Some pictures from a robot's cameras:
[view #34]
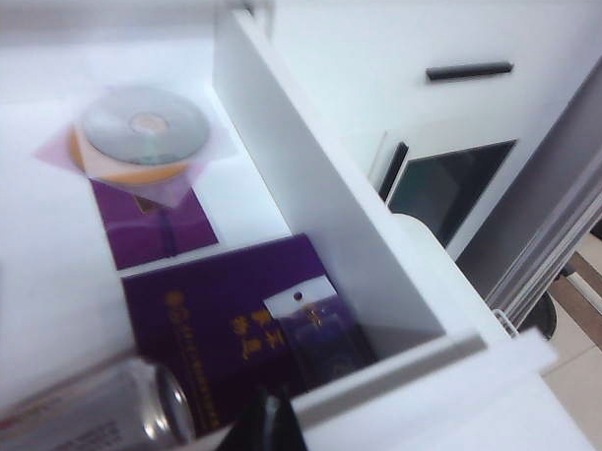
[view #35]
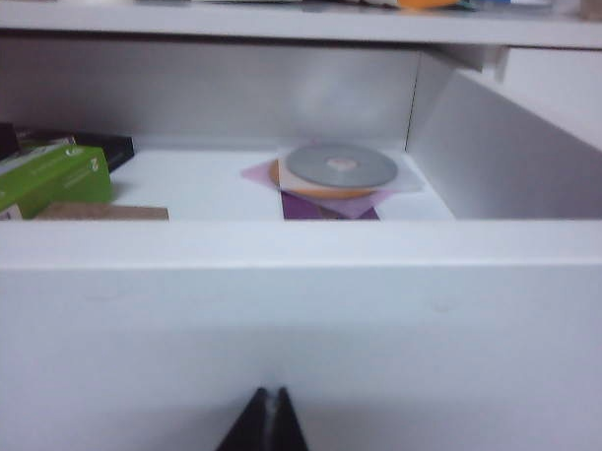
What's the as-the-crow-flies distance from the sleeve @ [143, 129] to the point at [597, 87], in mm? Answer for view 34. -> 745mm
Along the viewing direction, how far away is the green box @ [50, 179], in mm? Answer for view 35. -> 317mm
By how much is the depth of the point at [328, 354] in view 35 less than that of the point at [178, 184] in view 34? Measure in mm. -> 340mm
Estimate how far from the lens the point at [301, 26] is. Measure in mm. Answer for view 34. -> 457mm
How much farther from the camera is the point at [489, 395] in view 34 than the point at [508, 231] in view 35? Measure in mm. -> 112mm
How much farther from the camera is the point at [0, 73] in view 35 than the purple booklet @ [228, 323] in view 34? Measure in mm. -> 140mm
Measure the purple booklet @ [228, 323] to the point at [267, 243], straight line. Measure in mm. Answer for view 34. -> 80mm
